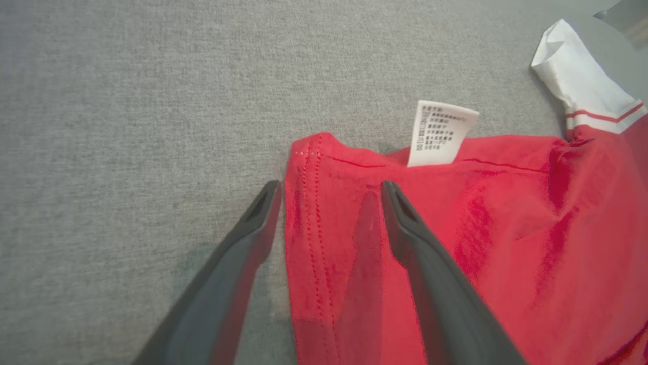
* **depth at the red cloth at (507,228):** 5.4 inches
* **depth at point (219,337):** 2.2 inches
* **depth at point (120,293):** 3.6 inches
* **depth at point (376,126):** 5.7 inches
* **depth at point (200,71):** 5.0 inches
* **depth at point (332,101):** 5.6 inches
